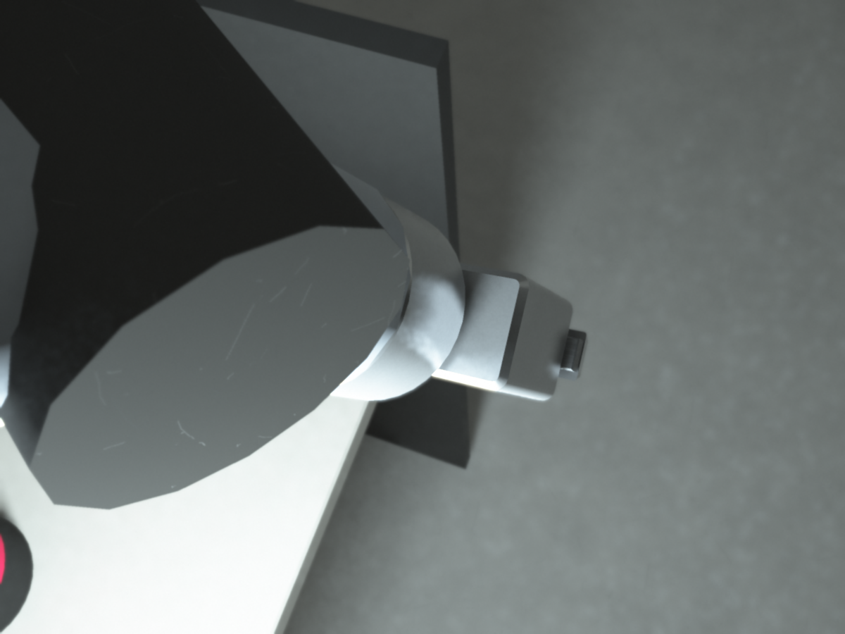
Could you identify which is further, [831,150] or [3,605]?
[831,150]

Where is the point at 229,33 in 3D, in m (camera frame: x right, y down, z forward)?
(-0.114, -0.168, 0.546)

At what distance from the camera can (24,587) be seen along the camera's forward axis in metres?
0.595

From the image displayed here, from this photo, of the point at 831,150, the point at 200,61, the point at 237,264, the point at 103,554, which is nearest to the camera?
the point at 237,264

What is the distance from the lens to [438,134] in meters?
0.563

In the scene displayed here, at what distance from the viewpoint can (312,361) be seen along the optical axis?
0.196 meters

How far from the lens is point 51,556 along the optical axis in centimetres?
61.1

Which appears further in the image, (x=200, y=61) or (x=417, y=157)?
(x=417, y=157)

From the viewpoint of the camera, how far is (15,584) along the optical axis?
1.915 feet

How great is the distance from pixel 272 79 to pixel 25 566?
0.351 metres

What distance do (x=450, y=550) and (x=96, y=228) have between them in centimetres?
120.9

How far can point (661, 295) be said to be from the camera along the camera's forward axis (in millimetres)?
1436

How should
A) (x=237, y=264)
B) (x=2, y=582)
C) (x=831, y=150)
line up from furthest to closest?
(x=831, y=150) → (x=2, y=582) → (x=237, y=264)

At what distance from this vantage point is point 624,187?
4.969 feet

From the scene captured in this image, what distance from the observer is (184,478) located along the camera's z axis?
202 millimetres

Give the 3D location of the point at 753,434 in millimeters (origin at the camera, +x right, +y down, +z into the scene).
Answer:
(482, 171, 1342)

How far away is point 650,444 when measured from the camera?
1345 mm

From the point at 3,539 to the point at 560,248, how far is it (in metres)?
1.051

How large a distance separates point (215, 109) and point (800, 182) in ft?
4.909

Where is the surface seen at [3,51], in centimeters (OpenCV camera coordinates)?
(-7.4, -4.7, 16.4)

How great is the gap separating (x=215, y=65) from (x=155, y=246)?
4.7 cm

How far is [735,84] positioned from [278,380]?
61.20 inches
